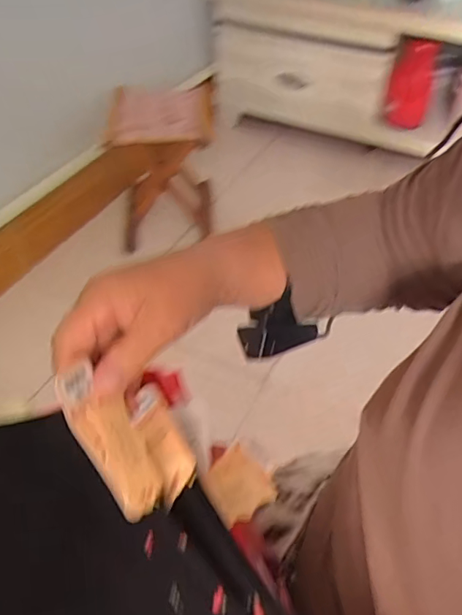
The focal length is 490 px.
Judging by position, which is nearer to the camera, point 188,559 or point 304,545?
point 188,559

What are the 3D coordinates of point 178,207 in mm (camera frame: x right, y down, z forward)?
(-147, -279, 1360)

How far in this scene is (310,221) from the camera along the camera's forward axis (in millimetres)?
387

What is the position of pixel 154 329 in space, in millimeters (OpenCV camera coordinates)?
(-47, 14, 300)

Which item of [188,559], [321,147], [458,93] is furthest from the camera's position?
[321,147]

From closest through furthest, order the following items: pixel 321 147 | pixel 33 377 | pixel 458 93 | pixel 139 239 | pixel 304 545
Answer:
pixel 304 545 → pixel 33 377 → pixel 139 239 → pixel 458 93 → pixel 321 147

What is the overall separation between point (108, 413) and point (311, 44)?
4.947 ft

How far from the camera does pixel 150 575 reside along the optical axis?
0.908ft

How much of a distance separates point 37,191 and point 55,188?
45mm

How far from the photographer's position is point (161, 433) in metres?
0.34

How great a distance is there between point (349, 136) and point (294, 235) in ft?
4.67

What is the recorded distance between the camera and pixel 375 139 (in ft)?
5.39

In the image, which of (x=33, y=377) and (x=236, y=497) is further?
(x=33, y=377)

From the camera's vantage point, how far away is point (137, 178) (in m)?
1.41

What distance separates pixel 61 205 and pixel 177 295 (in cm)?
115.8

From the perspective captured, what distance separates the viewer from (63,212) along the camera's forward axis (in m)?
1.39

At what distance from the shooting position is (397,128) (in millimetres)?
1624

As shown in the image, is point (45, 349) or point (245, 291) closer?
point (245, 291)

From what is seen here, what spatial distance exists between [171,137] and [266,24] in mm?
714

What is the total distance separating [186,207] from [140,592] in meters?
1.20

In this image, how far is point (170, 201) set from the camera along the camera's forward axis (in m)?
1.32

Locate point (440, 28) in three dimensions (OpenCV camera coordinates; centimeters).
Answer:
(61.9, -82.7, 145.0)

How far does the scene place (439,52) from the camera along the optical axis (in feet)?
5.12
